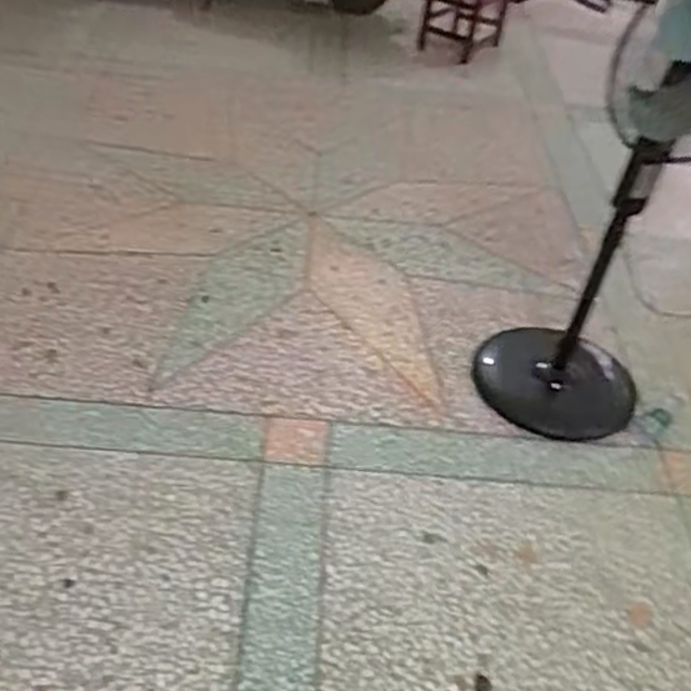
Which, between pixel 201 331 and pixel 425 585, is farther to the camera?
pixel 201 331

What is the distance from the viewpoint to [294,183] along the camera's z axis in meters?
2.93

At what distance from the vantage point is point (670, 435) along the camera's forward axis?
2.06 metres

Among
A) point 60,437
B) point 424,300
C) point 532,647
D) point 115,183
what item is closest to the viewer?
point 532,647

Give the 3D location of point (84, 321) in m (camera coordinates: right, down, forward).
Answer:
(-0.701, -0.060, 2.137)

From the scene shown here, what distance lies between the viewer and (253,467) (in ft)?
5.95

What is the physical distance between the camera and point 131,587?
1530 millimetres

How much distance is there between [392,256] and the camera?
2571 mm

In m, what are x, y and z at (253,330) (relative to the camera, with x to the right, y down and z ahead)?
(-0.262, -0.038, 2.252)

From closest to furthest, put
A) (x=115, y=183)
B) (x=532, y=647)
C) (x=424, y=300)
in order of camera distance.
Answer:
(x=532, y=647)
(x=424, y=300)
(x=115, y=183)

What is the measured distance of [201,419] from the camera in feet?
6.32

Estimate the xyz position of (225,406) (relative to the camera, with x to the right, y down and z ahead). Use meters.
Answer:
(-0.297, 0.154, 1.961)

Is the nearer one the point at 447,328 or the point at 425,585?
the point at 425,585

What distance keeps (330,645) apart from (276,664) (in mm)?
110

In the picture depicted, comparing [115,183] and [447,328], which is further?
[115,183]

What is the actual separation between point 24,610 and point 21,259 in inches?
44.96

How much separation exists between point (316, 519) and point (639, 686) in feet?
2.32

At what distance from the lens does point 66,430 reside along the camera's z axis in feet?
5.98

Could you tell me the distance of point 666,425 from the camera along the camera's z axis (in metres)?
2.07

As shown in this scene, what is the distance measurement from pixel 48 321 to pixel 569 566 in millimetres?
1431

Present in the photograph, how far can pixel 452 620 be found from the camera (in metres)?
1.56

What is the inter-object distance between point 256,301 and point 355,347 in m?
0.34

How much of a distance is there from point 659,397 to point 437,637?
0.98 m
